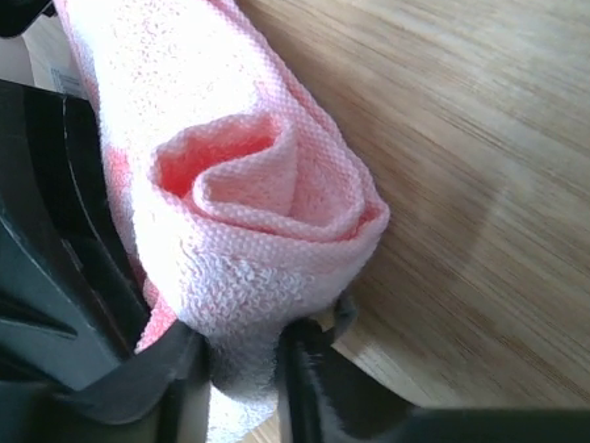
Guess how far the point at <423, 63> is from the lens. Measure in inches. 4.2 inches
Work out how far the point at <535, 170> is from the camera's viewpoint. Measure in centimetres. 9.5 centimetres
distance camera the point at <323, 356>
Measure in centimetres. 9.9 centimetres
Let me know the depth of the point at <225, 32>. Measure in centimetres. 13.1 centimetres
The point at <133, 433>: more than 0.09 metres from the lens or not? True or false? False
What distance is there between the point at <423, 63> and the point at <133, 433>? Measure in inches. 3.4 inches
